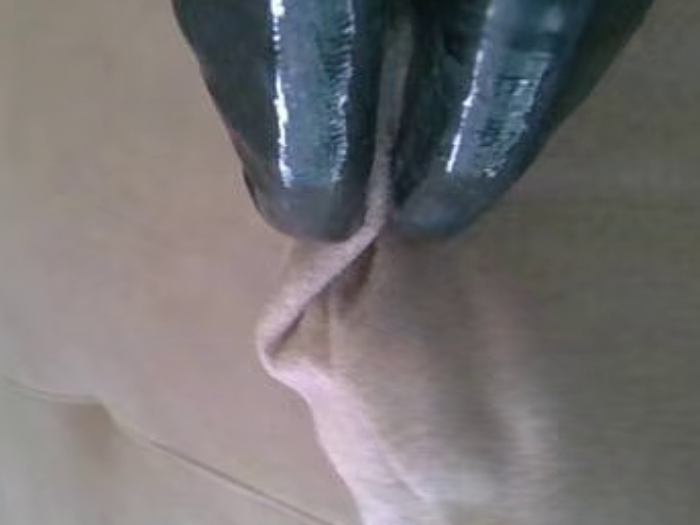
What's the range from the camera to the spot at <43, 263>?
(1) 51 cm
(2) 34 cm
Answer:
1
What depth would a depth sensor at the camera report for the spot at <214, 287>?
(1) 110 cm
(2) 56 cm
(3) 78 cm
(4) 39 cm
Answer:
4
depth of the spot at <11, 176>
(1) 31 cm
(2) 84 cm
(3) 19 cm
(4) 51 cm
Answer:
4
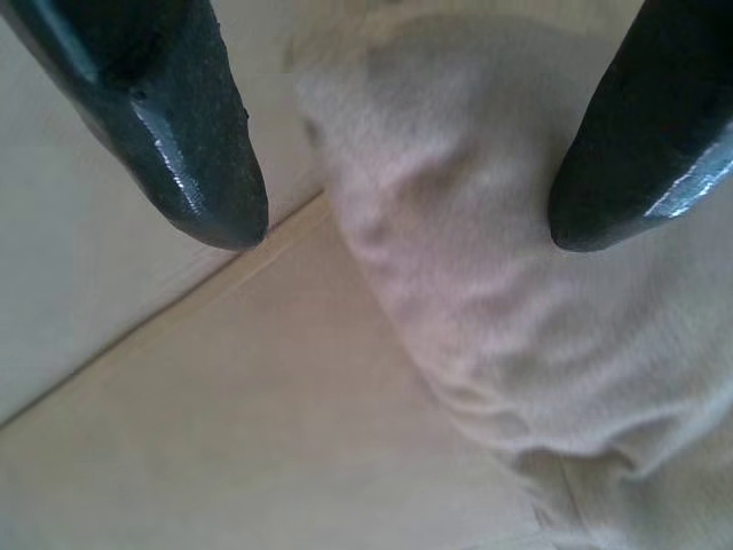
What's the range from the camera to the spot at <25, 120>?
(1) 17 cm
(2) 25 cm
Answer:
2
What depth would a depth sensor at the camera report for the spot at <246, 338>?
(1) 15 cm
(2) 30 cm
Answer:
2
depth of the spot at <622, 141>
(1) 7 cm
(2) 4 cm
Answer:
1
